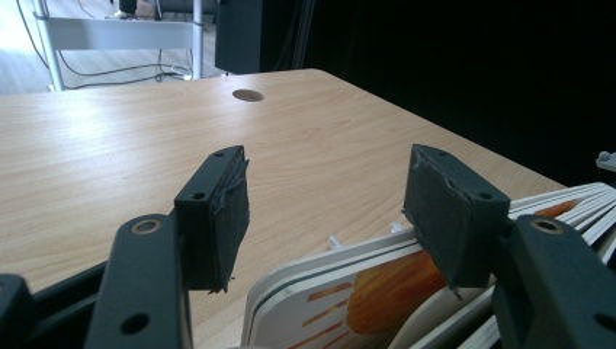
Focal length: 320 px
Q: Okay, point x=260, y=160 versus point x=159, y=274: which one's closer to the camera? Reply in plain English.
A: It's point x=159, y=274.
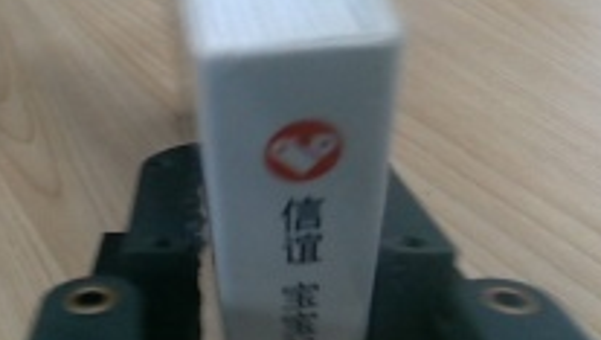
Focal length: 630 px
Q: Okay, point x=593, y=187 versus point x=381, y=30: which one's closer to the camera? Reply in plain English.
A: It's point x=381, y=30.
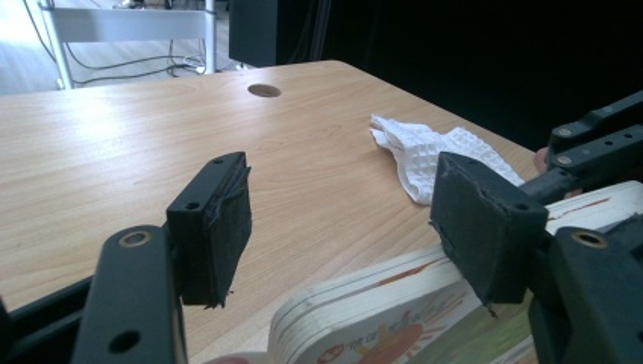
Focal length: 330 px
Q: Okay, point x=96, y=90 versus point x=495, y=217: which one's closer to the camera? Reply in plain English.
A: It's point x=495, y=217.
